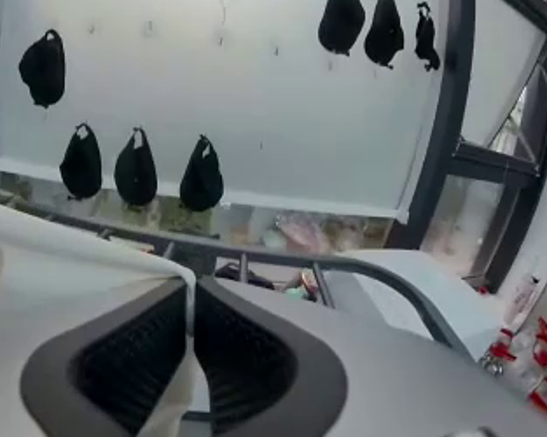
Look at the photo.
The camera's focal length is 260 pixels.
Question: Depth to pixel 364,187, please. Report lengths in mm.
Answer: 1014 mm

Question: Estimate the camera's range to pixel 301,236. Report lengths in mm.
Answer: 1203 mm

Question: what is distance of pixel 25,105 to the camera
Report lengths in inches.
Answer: 22.5 in

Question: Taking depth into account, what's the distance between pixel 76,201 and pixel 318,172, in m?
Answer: 0.893 m

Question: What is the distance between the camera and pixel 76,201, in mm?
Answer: 797 mm

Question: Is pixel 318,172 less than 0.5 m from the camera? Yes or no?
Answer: no

